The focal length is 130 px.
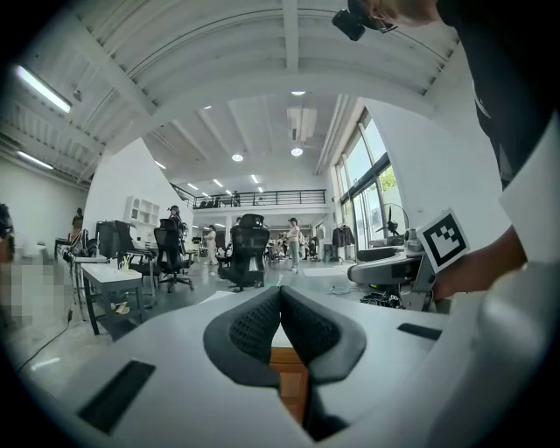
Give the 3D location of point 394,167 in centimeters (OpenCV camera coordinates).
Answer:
(240.0, -116.6, 217.4)

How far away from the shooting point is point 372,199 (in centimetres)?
372.7

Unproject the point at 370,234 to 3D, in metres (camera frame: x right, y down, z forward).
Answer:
(2.997, 0.408, 3.910)

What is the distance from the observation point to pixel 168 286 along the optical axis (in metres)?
1.733

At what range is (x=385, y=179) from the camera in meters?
2.952

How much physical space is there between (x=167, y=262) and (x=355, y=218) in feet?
19.434

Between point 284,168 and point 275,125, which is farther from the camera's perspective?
point 284,168

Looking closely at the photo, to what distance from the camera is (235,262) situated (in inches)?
59.15

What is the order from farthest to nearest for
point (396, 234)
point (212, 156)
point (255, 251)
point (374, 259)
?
point (212, 156) > point (396, 234) > point (255, 251) > point (374, 259)

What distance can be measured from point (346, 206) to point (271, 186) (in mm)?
4217

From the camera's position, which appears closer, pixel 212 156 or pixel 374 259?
pixel 374 259

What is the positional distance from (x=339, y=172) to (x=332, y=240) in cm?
348.1

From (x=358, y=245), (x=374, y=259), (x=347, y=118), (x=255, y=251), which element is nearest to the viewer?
(x=374, y=259)

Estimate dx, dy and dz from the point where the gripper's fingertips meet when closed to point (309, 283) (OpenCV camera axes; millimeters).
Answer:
(611, 1261, 2547)

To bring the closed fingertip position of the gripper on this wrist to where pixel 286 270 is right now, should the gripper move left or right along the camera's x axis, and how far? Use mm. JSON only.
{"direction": "right", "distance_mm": 188}

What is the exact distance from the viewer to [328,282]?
2.737m

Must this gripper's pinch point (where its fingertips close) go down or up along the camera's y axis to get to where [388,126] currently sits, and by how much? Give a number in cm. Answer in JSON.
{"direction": "up", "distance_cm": 213.7}

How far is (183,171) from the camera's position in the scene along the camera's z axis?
6800 mm

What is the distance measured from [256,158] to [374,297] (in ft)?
26.171

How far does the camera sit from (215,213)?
6667 millimetres

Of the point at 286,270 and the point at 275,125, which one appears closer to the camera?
the point at 286,270

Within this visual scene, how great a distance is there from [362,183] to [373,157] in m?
0.930

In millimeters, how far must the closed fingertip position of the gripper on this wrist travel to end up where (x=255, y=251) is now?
1586

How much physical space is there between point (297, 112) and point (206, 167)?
5890mm

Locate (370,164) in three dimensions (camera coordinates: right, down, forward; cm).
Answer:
(282.6, -184.3, 349.6)

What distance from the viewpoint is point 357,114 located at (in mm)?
3217

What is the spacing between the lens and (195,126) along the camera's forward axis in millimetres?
4672
